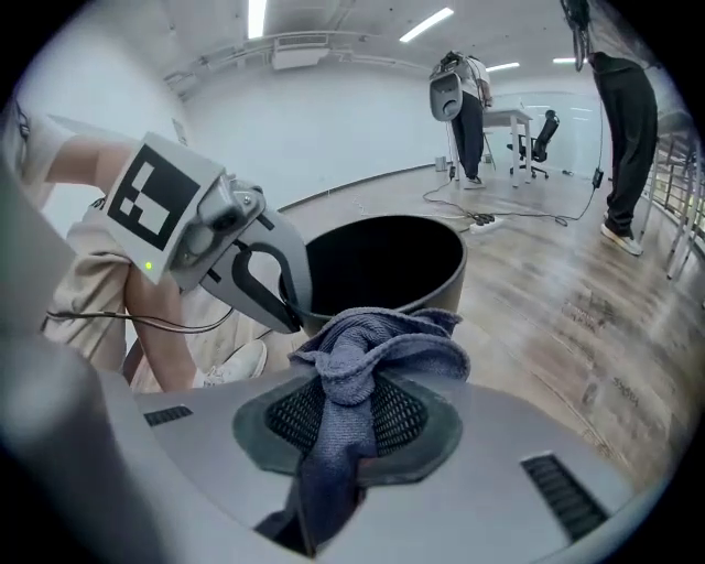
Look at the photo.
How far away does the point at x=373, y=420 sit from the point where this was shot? Roughly 8.6 centimeters.
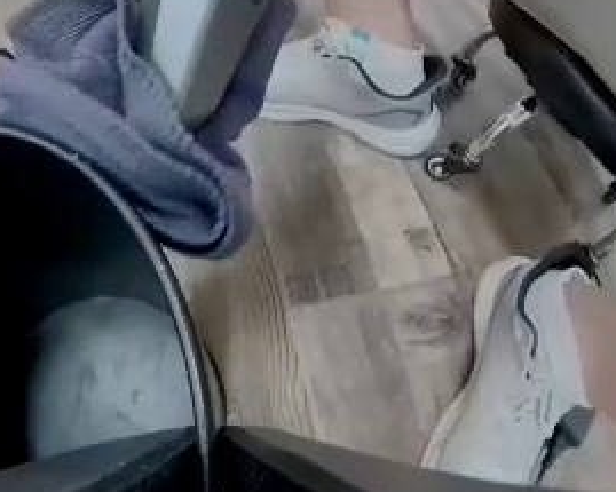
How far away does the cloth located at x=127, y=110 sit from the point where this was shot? Roughly 8.4 centimeters.
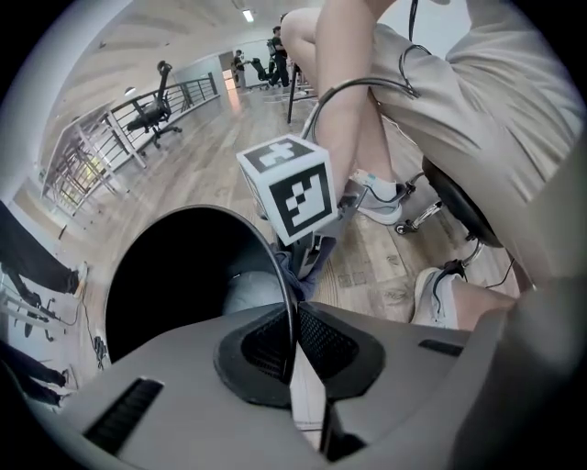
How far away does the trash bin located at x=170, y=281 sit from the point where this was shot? Roughly 15.0 centimeters.
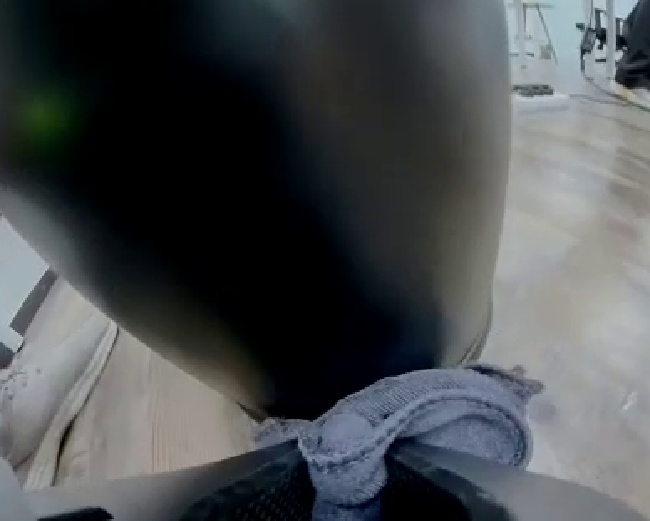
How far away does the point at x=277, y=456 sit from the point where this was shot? Roughly 7.3 centimeters.
